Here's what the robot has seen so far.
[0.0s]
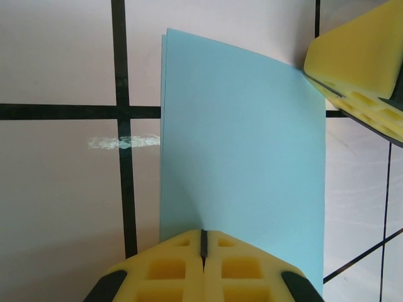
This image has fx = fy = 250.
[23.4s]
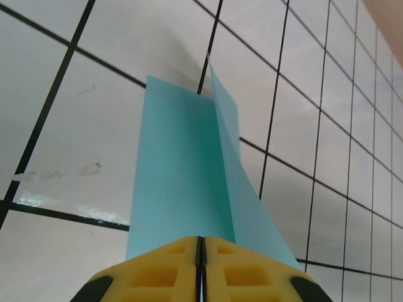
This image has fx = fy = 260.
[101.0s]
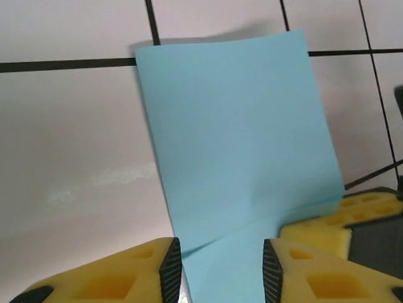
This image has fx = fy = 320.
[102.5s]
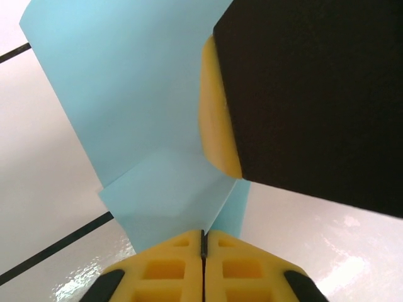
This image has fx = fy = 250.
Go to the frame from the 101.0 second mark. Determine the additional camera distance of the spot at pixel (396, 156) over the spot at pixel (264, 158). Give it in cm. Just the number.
8.0

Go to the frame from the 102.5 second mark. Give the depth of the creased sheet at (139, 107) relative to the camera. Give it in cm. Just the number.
12.5

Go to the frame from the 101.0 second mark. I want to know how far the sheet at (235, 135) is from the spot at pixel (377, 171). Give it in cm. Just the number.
14.7

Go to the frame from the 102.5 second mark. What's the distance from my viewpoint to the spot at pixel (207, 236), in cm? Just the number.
8.5

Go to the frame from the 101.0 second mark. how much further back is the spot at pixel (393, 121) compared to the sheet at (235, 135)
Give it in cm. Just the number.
9.2

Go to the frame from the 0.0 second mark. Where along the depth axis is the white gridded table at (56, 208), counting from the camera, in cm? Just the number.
6.9

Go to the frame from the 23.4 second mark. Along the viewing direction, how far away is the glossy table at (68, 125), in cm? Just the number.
15.5

